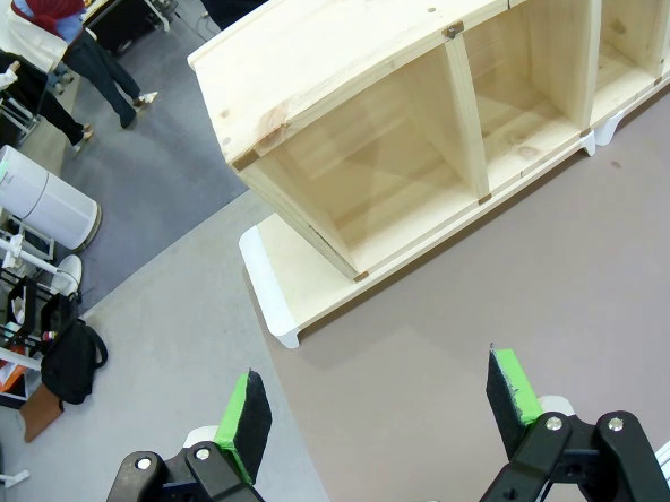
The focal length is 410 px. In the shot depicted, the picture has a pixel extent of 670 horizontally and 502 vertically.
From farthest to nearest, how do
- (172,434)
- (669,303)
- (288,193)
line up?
(172,434) → (669,303) → (288,193)

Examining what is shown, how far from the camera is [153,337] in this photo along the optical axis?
1.811 meters

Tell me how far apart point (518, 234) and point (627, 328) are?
200 mm

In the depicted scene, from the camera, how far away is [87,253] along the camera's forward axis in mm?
2324

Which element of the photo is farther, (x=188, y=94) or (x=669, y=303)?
(x=188, y=94)

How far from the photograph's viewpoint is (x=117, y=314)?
1973 mm

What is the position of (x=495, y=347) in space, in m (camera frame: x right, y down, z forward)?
(0.204, 0.123, 0.486)

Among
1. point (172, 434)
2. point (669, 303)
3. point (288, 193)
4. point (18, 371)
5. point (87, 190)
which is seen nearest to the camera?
point (288, 193)

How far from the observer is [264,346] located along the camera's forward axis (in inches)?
62.01

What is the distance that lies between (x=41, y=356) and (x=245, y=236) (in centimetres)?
220.9

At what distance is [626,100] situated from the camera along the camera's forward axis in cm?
46.5

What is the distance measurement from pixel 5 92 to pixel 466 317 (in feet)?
11.529

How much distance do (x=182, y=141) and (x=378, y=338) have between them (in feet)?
7.256

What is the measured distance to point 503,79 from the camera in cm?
55.0

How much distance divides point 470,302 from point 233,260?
4.702ft

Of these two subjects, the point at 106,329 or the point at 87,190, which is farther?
the point at 87,190

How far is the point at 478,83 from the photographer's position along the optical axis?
55.8 centimetres

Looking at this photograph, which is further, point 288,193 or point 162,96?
point 162,96

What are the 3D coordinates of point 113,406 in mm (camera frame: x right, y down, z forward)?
(-1104, 775, 1740)

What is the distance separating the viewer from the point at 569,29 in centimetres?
36.1

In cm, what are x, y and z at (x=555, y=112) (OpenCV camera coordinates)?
(31.2, -19.7, 50.2)

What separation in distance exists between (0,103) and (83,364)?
3765mm

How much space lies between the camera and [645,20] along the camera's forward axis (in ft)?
1.305
